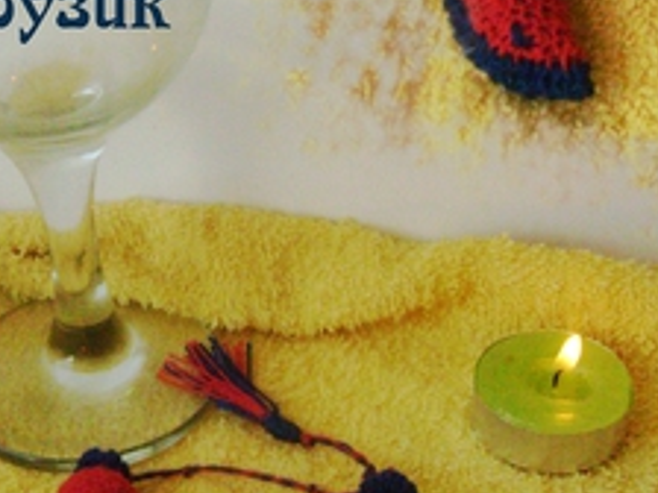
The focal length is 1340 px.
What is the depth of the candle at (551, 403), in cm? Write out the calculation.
Opposite edges: (470, 403), (632, 403)
Actual span ≈ 4.1 cm
Span in pixels = 632 − 470 = 162 px
Distance from the camera = focal length × actual span ÷ span in pixels = 1340 × 4.1 ÷ 162 = 33.9 cm
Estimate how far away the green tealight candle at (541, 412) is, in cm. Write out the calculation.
Opposite edges: (470, 403), (632, 403)
Actual span ≈ 4.1 cm
Span in pixels = 632 − 470 = 162 px
Distance from the camera = focal length × actual span ÷ span in pixels = 1340 × 4.1 ÷ 162 = 33.9 cm
